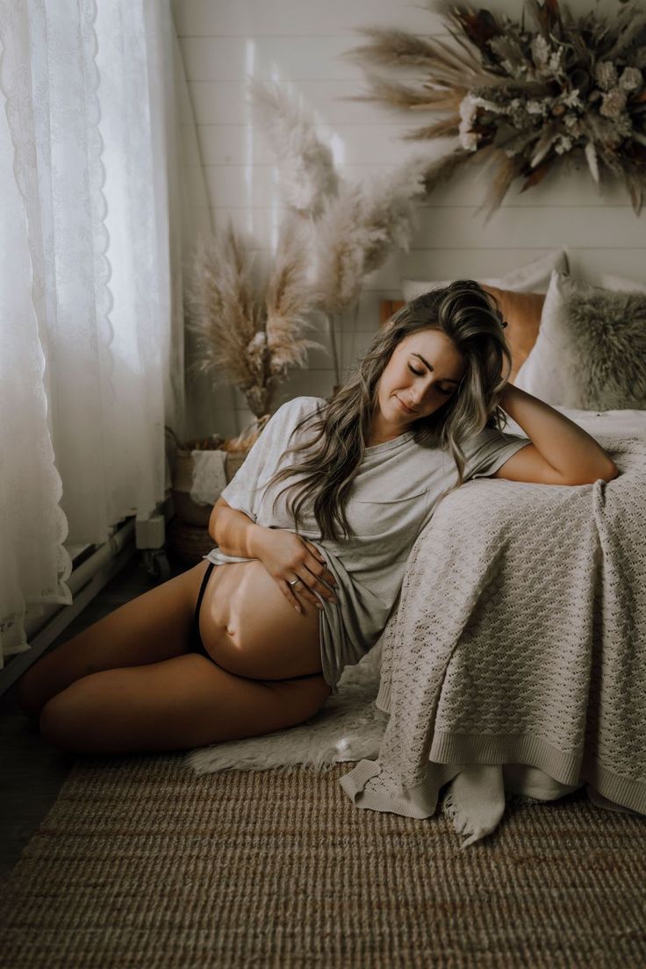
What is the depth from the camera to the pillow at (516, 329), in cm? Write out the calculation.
Edges: (485, 285), (513, 380)
True span parallel to the image plane ≈ 34.8 cm
Apparent span = √((513 − 485)² + (380 − 285)²) = 99 px
Focal length ≈ 780 px
Depth = focal length × true span ÷ apparent span = 780 × 34.8 ÷ 99 = 274.2 cm
